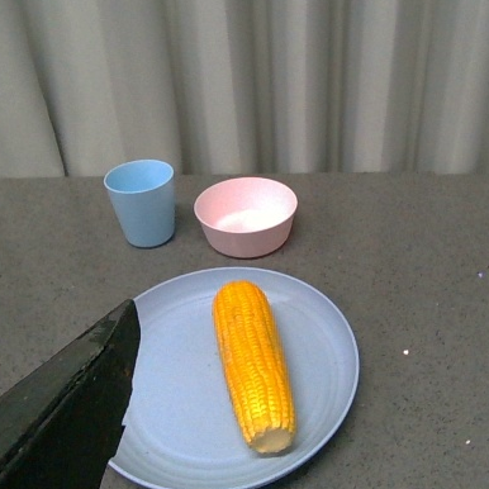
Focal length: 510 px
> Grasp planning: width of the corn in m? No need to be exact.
0.05 meters
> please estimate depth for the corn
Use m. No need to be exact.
0.37 meters
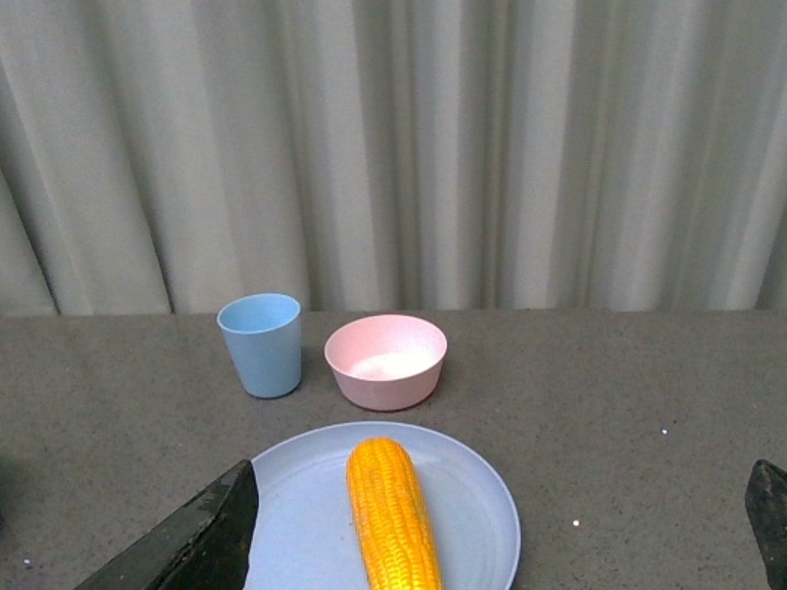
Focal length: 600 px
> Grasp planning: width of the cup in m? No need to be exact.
0.07 meters
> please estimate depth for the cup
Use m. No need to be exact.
0.55 meters
